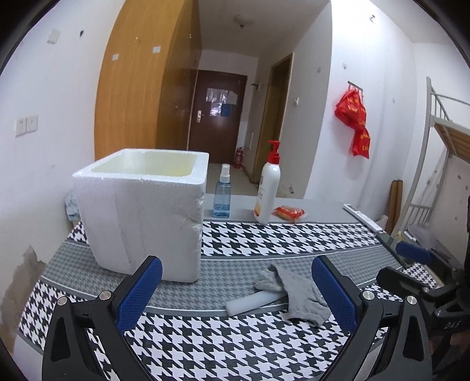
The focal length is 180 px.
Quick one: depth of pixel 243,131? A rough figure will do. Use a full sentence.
The camera's distance to pixel 243,131 comes out to 3691 millimetres.
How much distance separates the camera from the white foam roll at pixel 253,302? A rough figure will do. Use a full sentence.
Along the camera's viewing axis, the white foam roll at pixel 253,302 is 225 millimetres out.
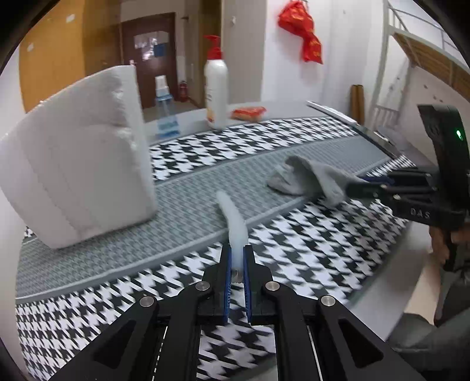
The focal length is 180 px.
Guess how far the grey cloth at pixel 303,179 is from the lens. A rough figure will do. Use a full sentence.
Looking through the camera, the grey cloth at pixel 303,179 is about 216 millimetres away.
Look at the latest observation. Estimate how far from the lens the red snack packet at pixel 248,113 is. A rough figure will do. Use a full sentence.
The picture puts the red snack packet at pixel 248,113 at a depth of 374 millimetres.
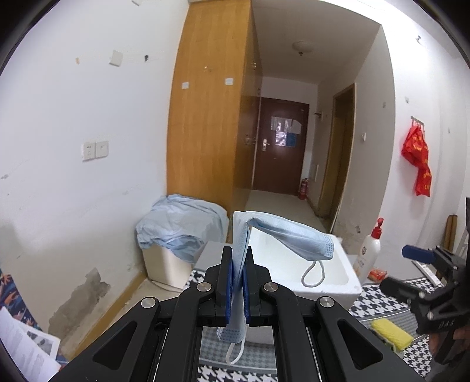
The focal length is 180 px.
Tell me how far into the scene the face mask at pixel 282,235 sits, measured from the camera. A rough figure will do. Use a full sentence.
From the lens, the face mask at pixel 282,235 is about 115 millimetres away.
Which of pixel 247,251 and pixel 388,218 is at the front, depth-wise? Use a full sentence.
Between pixel 247,251 and pixel 388,218, the one more in the foreground is pixel 247,251.
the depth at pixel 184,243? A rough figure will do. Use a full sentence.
The camera's distance to pixel 184,243 comes out to 1054 millimetres.
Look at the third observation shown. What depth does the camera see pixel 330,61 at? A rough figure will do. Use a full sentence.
Seen from the camera, pixel 330,61 lies at a depth of 1843 millimetres.
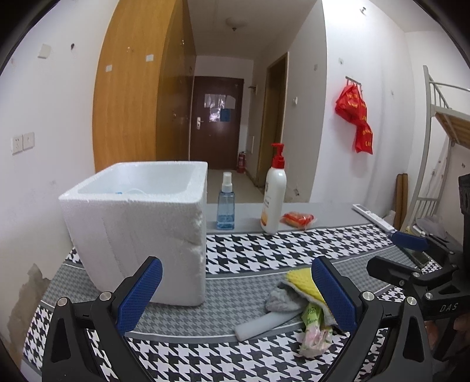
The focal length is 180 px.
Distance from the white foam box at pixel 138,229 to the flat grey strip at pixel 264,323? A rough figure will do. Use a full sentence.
The 3D distance between the flat grey strip at pixel 264,323 and the white foam box at pixel 138,229 comes to 187 millimetres.
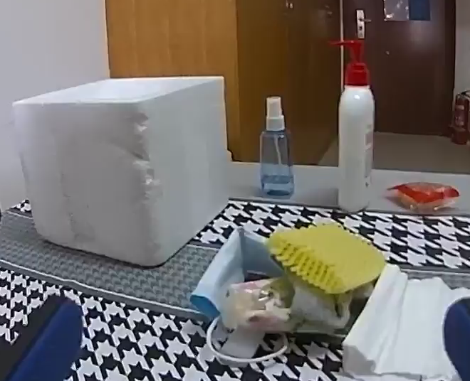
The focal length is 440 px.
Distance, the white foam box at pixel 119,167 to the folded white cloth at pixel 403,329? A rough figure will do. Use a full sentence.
The direct distance between the white foam box at pixel 119,167 and the folded white cloth at pixel 403,329 works out to 273 millimetres.
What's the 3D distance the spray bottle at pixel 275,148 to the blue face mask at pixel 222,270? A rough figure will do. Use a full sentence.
Between the spray bottle at pixel 275,148 and the blue face mask at pixel 222,270, the distance is 254 millimetres.
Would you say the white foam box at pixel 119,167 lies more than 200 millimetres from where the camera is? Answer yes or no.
yes
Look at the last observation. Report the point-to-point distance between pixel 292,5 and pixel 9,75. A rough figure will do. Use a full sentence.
The straight-line distance between pixel 292,5 and pixel 9,75 is 1525 millimetres.
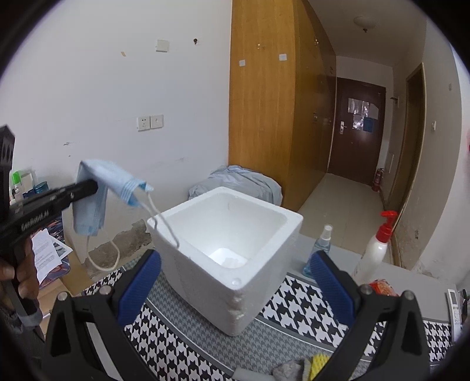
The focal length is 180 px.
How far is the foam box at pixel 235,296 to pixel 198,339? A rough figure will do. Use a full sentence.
The actual distance between the foam box at pixel 235,296 and pixel 198,339 is close to 158 millimetres.
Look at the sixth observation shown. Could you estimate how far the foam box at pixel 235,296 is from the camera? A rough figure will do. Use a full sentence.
The foam box at pixel 235,296 appears at a camera distance of 163 millimetres.
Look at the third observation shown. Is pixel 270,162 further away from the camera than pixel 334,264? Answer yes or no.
yes
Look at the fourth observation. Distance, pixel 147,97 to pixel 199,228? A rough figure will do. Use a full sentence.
From pixel 147,97 to pixel 199,228 it is 1337 millimetres.
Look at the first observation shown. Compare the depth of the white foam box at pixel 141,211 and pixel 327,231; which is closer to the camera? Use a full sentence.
Between the white foam box at pixel 141,211 and pixel 327,231, the one more in the foreground is the white foam box at pixel 141,211.
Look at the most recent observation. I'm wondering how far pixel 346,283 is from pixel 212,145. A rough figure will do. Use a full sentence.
The 3D distance between pixel 212,145 and pixel 346,283 comes to 1471 millimetres.
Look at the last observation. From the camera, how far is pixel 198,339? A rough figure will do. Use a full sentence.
The range from the camera to pixel 198,339 is 225 millimetres.
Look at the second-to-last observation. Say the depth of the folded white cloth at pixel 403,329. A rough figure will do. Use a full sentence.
The estimated depth of the folded white cloth at pixel 403,329 from the camera is 289 millimetres.
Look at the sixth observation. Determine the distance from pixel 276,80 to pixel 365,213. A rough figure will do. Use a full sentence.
Measured point to point, pixel 276,80 and pixel 365,213 are 2050 millimetres apart.
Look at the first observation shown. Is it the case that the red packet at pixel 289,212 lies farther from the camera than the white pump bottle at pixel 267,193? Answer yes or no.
yes
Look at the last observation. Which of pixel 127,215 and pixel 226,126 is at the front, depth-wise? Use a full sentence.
Between pixel 127,215 and pixel 226,126, the one closer to the camera is pixel 127,215.
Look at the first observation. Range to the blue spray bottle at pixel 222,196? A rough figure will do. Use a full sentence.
The blue spray bottle at pixel 222,196 sits 423 millimetres from the camera.
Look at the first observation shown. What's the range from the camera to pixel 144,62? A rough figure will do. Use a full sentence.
Pixel 144,62 appears at a camera distance of 911 millimetres.
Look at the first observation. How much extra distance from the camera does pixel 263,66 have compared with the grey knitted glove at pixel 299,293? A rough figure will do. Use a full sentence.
The depth offset of pixel 263,66 relative to the grey knitted glove at pixel 299,293 is 2401 millimetres.
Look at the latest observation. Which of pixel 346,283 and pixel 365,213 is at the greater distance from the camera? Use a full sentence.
Comparing pixel 346,283 with pixel 365,213, the object at greater depth is pixel 365,213.
